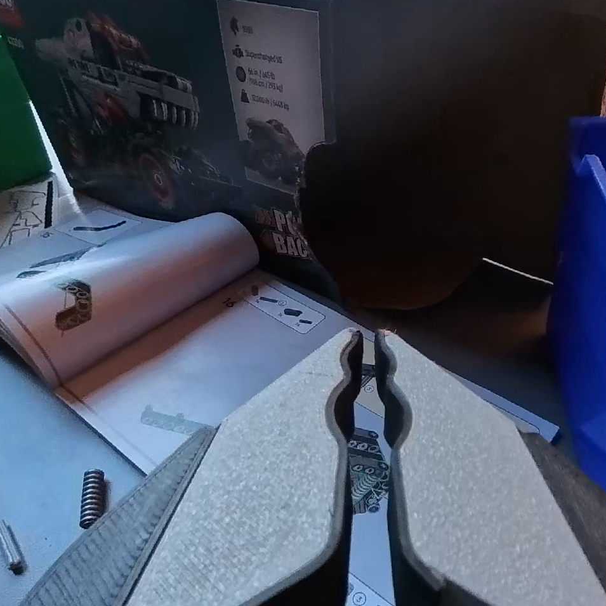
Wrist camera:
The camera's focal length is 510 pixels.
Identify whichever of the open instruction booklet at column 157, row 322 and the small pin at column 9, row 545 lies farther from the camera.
open instruction booklet

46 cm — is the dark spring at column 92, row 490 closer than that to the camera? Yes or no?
yes

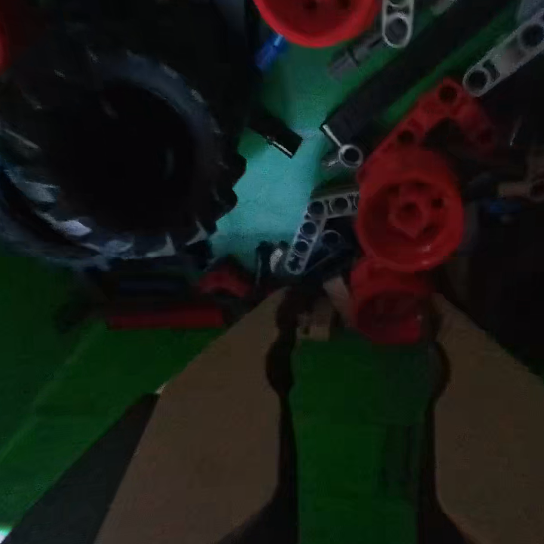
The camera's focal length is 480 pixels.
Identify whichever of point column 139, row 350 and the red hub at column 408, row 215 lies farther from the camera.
point column 139, row 350

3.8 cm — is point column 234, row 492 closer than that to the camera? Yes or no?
no

